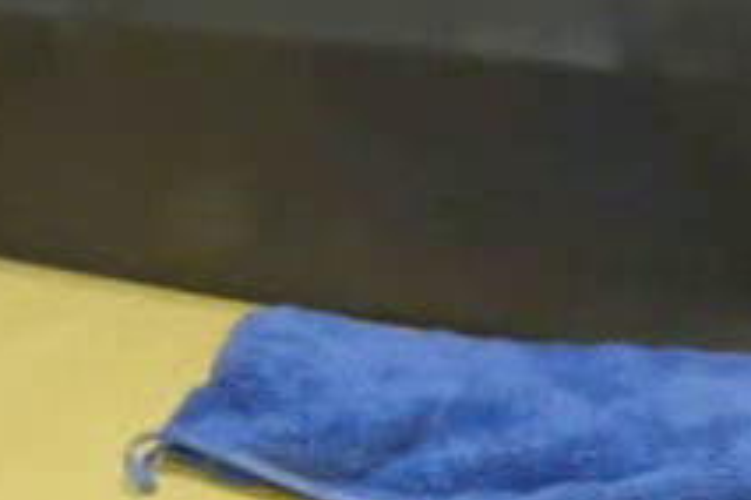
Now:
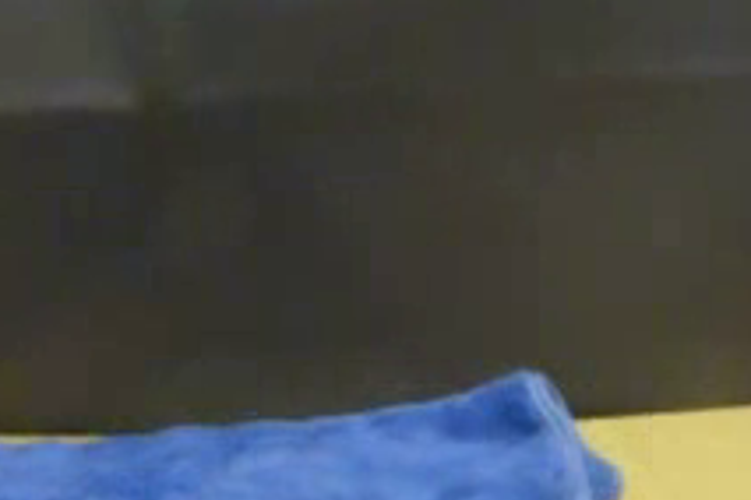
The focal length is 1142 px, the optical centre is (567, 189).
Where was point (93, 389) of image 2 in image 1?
[527, 304]
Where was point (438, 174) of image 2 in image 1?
out of view
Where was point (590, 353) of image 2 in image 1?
out of view
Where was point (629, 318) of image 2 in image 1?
out of view
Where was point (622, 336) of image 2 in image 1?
out of view
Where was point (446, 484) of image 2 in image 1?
out of view
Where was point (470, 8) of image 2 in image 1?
out of view
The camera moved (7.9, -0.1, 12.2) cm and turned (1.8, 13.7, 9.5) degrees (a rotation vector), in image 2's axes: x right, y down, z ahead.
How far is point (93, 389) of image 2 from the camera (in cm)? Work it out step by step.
In image 1: (527, 304)
Lens distortion: too large to triangulate
Estimated depth ≈ 57.5 cm
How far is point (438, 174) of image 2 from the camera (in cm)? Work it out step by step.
In image 1: out of view, so can't triangulate
Estimated depth ≈ 60.1 cm
